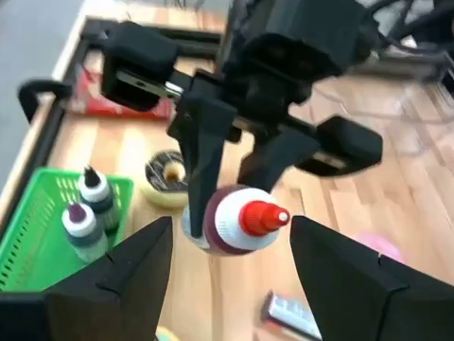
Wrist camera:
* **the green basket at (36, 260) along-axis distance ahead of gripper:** 0.195 meters
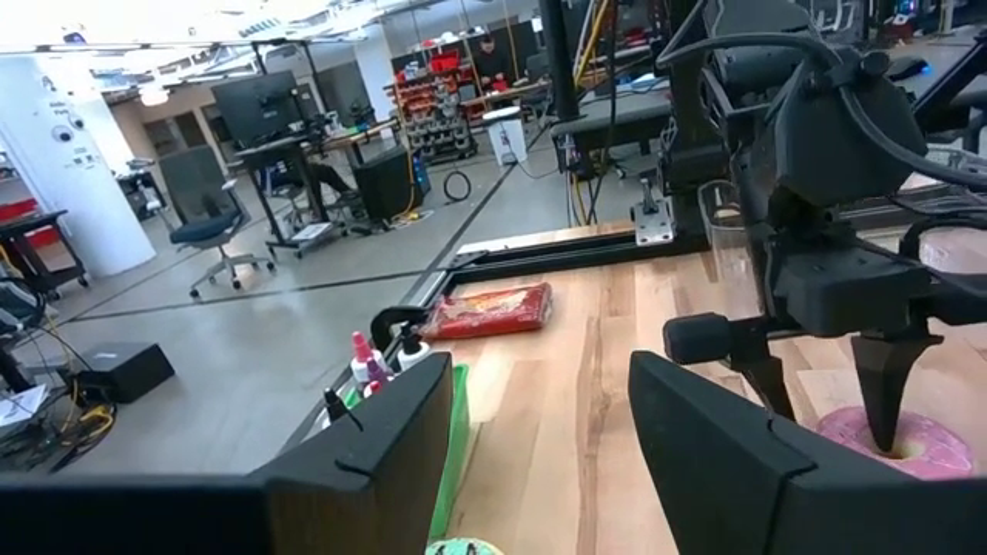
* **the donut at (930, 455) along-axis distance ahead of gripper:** 0.143 meters
